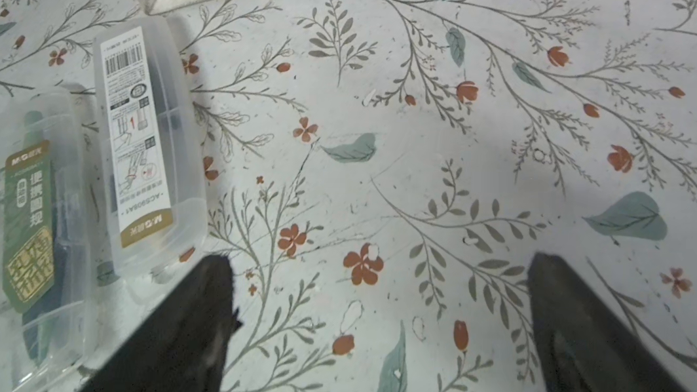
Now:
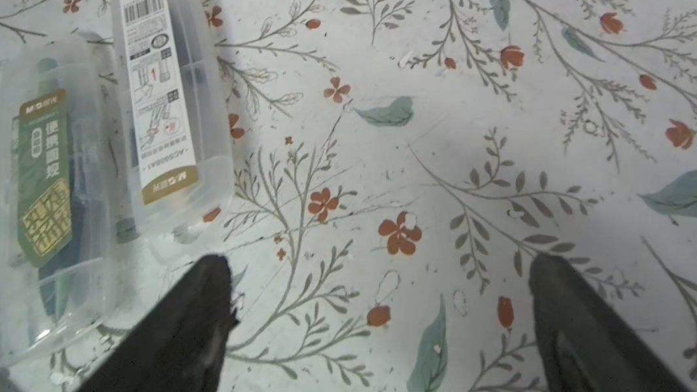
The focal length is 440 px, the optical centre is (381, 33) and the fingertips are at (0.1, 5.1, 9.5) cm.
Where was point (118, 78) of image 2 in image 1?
[100, 127]
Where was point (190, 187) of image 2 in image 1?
[166, 229]
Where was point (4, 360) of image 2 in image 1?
out of view
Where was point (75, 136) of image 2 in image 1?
[58, 185]
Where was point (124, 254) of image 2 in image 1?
[104, 296]
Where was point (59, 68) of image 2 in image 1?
[44, 120]
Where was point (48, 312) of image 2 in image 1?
[30, 356]
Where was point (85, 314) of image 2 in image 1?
[66, 356]
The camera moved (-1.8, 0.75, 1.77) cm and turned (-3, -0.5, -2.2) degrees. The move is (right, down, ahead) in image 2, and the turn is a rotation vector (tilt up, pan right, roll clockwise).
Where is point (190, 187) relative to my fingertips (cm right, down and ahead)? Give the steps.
Match in image 1: (166, 229)
Lens distortion: small
Corrected for the turn = (166, 229) rotated by (3, 0.5, 2.2) degrees = (168, 193)
Parallax in x = 168 - 190 = -22 px
Pixels from centre = 168 - 381 = -213 px
Depth = (focal length × move right - pixels from centre × move ahead) / parallax = (440 × (-1.8) - (-213) × 1.77) / (-22) = (-792 - (-377.01)) / (-22) = -414.99 / (-22) = 18.9 cm
Right of the camera ≈ -8.2 cm
Down from the camera ≈ 6.2 cm
Offset = (right, down, depth) - fingertips = (-8.2, 6.2, 18.9) - (0.1, 5.1, 9.5) = (-8.3, 1.1, 9.4) cm
Would closing now pinch that exact spot? no
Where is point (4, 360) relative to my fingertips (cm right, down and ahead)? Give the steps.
Match in image 1: out of view, so can't triangulate
Depth ≈ 16.6 cm
Right of the camera ≈ -14.3 cm
Down from the camera ≈ 11.6 cm
Offset = (right, down, depth) - fingertips = (-14.3, 11.6, 16.6) - (0.1, 5.1, 9.5) = (-14.4, 6.5, 7.1) cm
Would closing now pinch that exact spot? no
